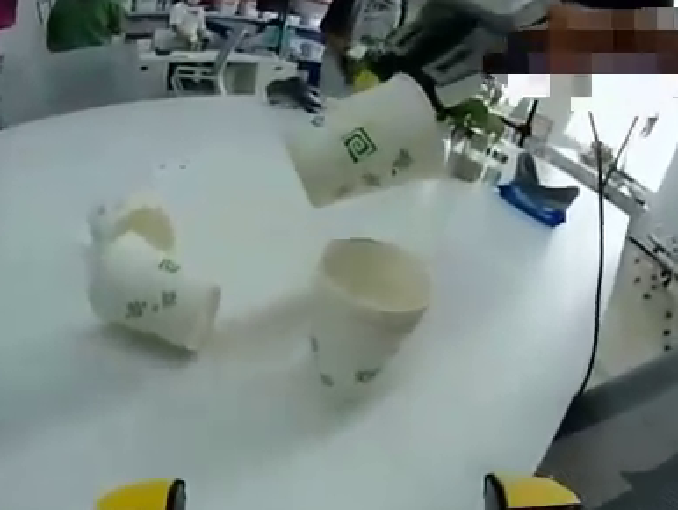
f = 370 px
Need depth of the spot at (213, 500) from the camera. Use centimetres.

17.1 cm

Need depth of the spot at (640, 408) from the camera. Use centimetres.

27.3 cm

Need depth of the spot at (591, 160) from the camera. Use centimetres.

317.4 cm

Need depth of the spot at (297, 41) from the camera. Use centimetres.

454.0 cm

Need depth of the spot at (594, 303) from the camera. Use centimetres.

50.7 cm

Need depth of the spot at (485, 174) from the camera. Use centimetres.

87.8 cm

